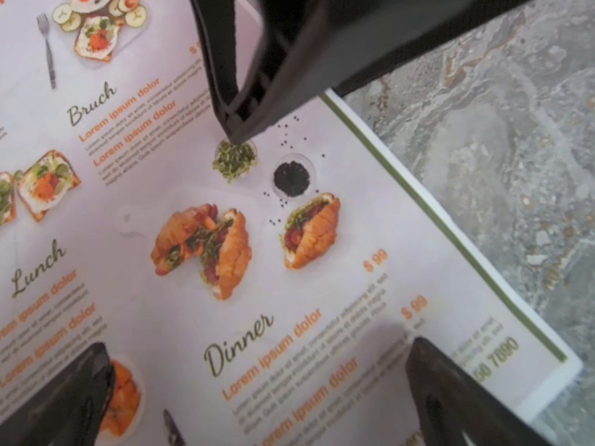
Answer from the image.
The gap from the gripper tips to the pale menu is around 97 mm.
